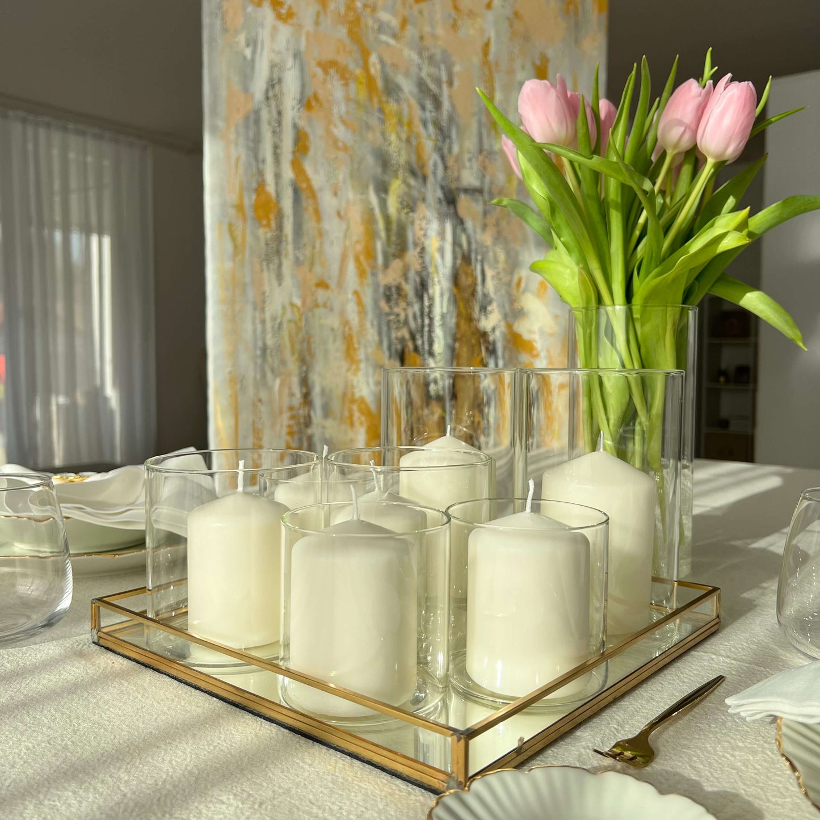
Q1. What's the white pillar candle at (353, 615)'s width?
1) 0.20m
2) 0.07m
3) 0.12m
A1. 2)

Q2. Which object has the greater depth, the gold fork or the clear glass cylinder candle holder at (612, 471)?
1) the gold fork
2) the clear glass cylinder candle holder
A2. 2)

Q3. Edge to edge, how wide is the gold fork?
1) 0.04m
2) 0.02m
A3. 2)

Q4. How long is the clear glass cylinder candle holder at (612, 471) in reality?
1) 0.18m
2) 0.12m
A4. 1)

